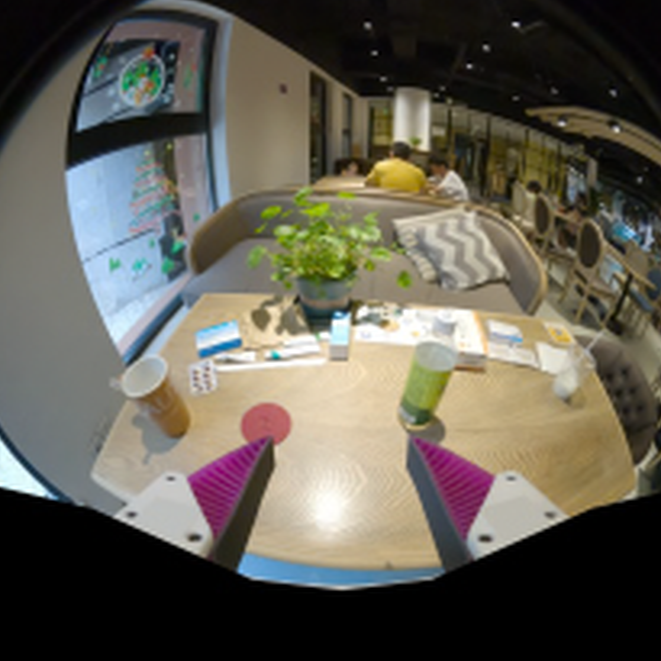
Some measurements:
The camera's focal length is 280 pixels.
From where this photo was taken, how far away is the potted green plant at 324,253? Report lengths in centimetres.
56.5

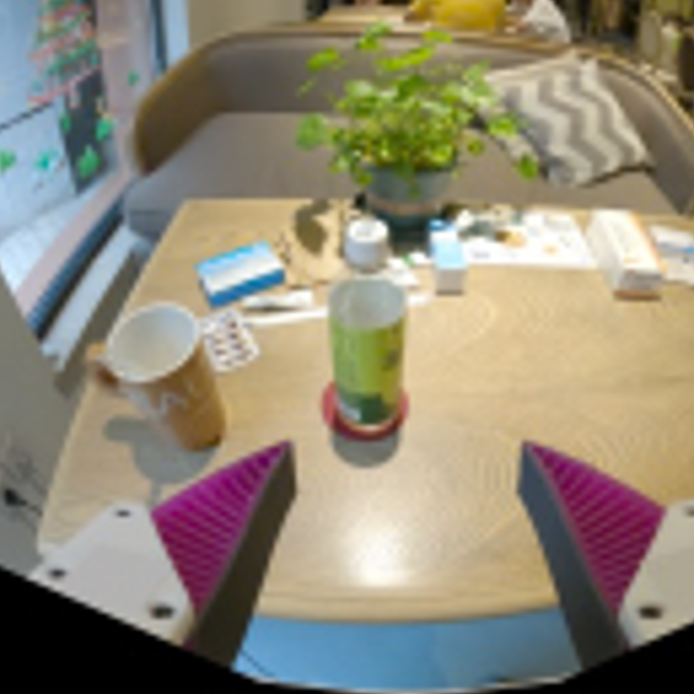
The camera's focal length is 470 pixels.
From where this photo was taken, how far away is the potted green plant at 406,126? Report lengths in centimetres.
54.6

